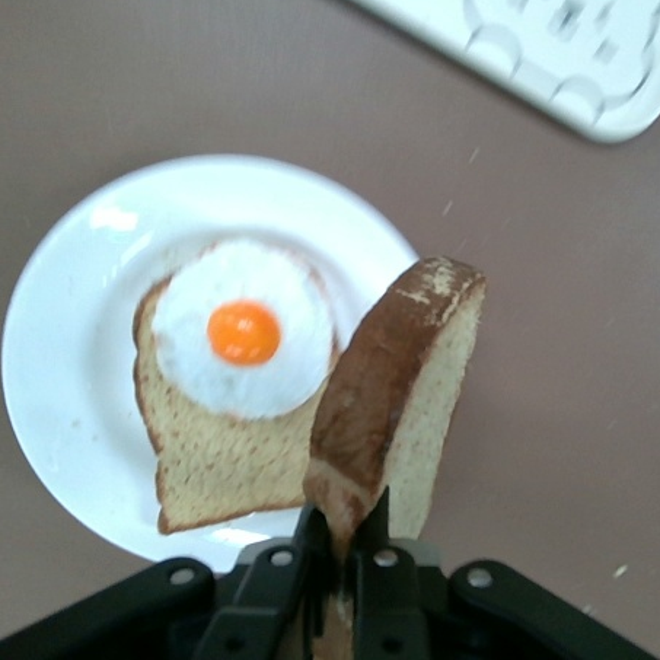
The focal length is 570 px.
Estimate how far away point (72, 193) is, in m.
0.29
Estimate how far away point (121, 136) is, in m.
0.29
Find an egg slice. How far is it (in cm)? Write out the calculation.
Pixel: (244, 331)
Edge pixels: (152, 328), (334, 328)
Size in the image = 334 - 152 = 182 px
Physical size ≈ 9.4 cm
Distance from the camera = focal length * physical size / size in the image = 570 * 9.4 / 182 = 29.4 cm
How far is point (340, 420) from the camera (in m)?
0.12
